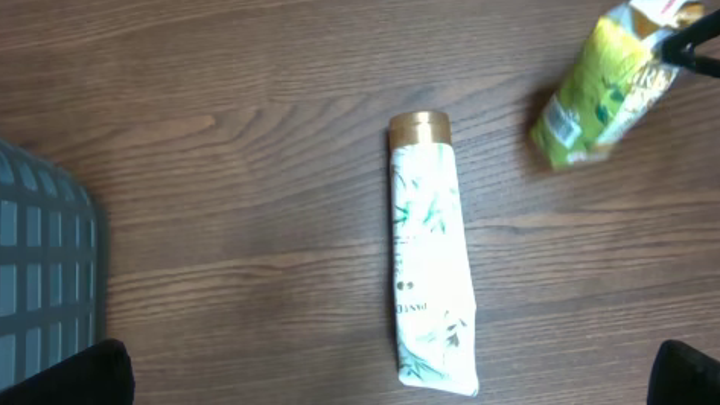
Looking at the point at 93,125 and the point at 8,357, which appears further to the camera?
the point at 93,125

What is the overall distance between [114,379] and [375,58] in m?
0.364

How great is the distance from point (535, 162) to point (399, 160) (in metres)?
0.121

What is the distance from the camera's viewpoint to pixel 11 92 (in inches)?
16.59

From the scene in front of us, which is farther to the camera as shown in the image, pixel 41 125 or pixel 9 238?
pixel 41 125

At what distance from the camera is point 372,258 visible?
0.399 m

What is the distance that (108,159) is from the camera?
41.3cm

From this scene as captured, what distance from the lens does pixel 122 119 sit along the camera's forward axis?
41.7cm

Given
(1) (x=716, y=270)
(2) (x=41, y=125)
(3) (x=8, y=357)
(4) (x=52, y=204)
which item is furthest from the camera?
(2) (x=41, y=125)

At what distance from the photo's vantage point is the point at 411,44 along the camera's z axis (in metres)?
0.419

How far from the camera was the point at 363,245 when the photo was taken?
40.0cm

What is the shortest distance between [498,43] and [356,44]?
122 mm

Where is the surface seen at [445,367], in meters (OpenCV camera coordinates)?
(0.060, 0.115, 0.344)

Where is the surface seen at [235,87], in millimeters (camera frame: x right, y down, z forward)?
(-104, -97, 418)

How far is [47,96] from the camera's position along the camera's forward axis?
42.0 centimetres

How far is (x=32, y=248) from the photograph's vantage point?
0.947 feet

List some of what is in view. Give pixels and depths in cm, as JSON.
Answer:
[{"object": "white tube", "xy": [428, 253], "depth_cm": 35.6}, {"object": "packet", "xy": [605, 98], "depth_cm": 30.9}]

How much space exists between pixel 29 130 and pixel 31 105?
21mm
